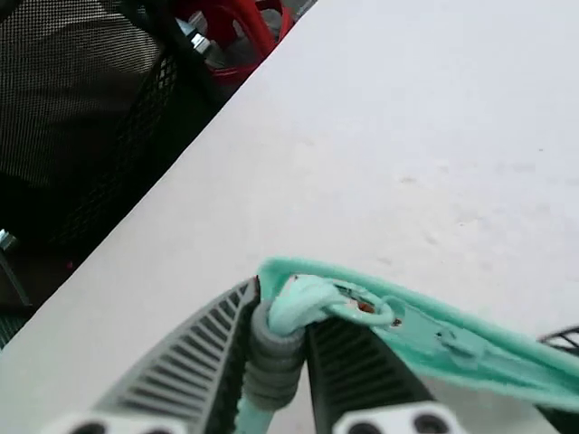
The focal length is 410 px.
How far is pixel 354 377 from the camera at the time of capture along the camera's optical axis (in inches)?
3.49

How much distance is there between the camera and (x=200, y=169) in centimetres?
49.3

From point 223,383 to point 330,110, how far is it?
0.418 meters

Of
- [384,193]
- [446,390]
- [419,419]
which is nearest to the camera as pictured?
[419,419]

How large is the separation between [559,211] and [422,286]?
5.13 inches

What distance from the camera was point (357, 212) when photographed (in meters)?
0.398

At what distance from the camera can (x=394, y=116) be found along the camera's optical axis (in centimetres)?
43.7

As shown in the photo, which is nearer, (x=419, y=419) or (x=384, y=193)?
(x=419, y=419)

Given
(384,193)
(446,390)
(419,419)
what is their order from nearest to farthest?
(419,419) < (446,390) < (384,193)

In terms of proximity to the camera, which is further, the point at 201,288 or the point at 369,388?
the point at 201,288

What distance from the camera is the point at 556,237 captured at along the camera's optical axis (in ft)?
1.103

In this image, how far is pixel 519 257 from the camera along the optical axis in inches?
13.29

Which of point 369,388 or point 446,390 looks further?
point 446,390

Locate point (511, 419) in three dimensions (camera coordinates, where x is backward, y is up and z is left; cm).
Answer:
(-28.5, -14.0, -15.5)

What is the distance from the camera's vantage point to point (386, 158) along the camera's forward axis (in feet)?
1.365

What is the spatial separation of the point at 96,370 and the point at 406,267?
322mm

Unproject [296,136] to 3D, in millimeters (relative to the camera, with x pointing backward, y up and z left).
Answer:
(-468, 94, -7)

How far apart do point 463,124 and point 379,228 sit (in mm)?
138

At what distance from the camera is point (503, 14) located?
17.99 inches

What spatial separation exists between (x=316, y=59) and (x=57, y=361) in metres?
0.455

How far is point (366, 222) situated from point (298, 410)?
0.573 feet

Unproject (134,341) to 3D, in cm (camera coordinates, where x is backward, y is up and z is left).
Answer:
(-41.4, -12.4, 15.7)

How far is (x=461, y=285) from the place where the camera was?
1.110 ft
